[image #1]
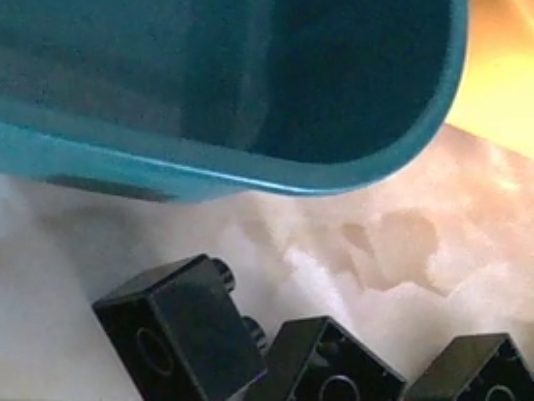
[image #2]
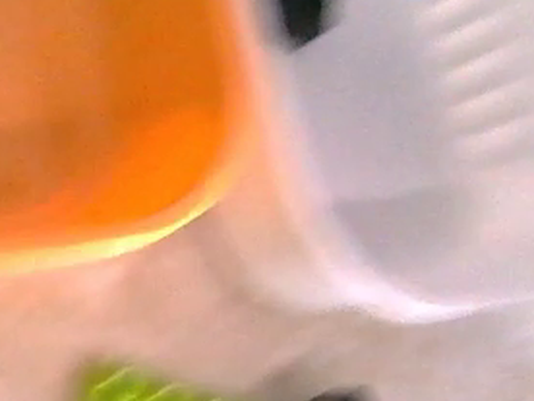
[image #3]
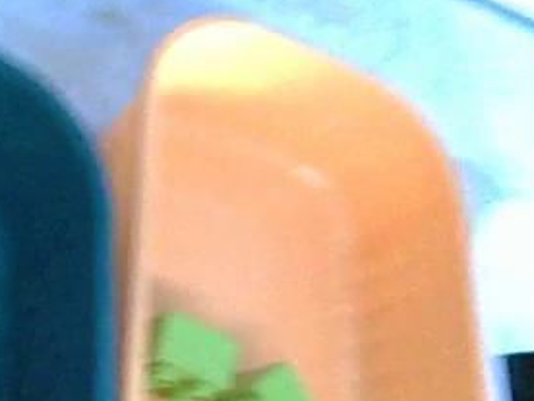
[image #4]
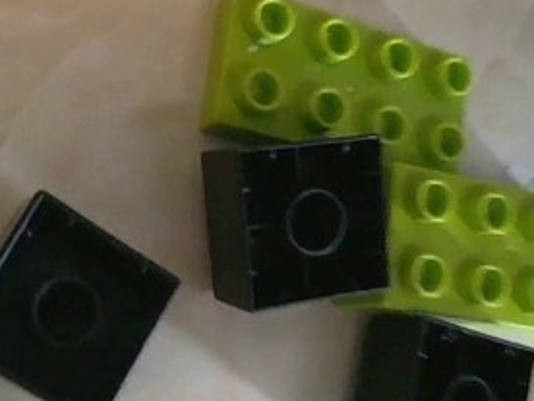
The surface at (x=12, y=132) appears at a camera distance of 15 cm.
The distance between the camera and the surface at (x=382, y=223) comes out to 16 cm.
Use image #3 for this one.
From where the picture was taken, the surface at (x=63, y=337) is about 23 cm away.
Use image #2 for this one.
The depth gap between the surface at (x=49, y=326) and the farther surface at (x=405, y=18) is 13 cm.
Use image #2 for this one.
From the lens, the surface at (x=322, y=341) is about 29 cm away.
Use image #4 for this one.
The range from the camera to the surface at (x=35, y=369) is 13 cm.
